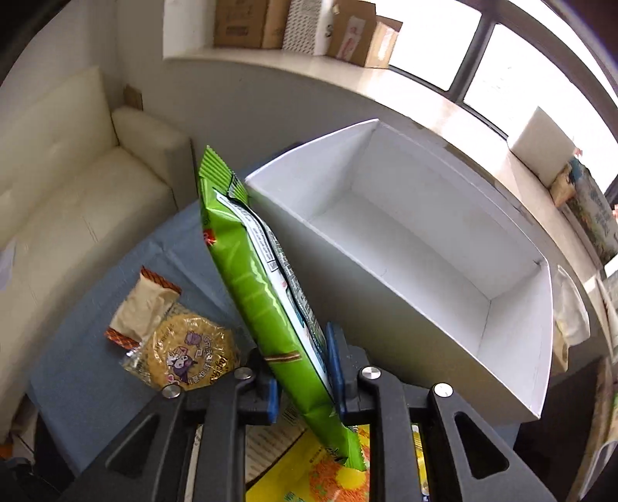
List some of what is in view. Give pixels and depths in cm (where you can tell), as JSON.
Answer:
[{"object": "long green snack packet", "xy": [258, 281], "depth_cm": 7.4}, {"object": "tissue pack", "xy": [571, 313]}, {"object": "empty white box", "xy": [406, 251], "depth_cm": 29.1}]

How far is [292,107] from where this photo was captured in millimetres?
351

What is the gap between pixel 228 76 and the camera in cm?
36.3

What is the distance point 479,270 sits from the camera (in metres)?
0.26

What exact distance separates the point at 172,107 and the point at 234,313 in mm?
721

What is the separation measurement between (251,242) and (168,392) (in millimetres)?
60

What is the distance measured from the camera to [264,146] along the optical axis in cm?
45.2

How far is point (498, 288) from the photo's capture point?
253 millimetres

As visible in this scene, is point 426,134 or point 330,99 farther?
point 330,99

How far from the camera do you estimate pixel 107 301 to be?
192 mm

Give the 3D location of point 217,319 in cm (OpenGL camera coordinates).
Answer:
(-8.3, -4.9, -21.2)

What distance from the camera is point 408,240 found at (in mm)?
301

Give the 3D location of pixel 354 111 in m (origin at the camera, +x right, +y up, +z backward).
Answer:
(0.076, 0.236, -0.298)

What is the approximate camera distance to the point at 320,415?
0.08 meters

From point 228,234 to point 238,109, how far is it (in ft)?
1.61

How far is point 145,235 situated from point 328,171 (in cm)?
70.3

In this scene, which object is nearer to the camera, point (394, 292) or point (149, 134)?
point (394, 292)

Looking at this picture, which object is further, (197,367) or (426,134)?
(426,134)
